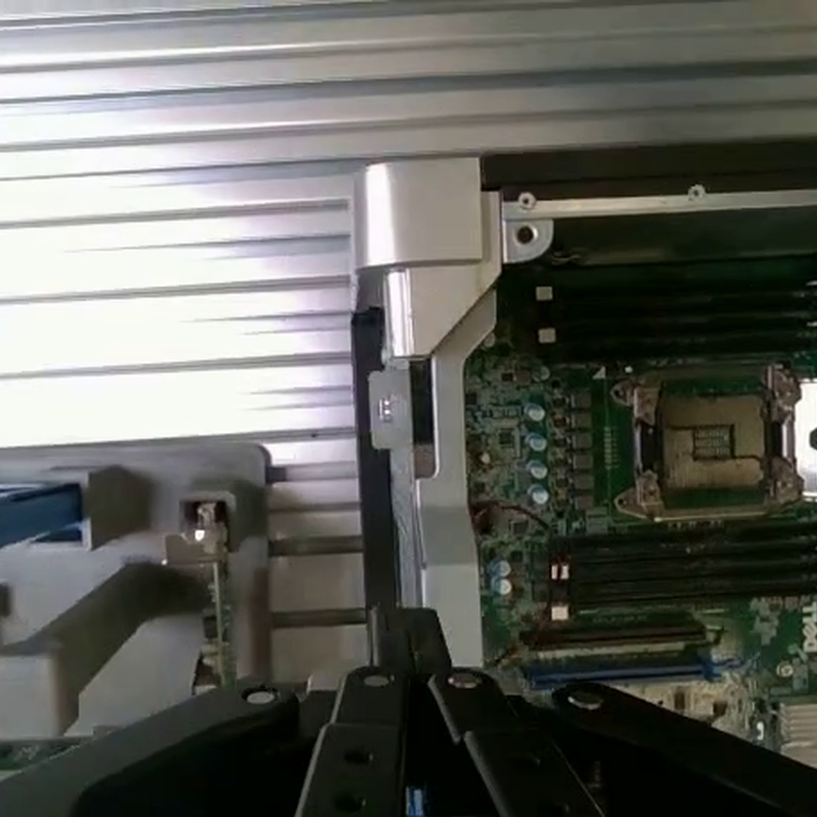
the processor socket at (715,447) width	81 millimeters.
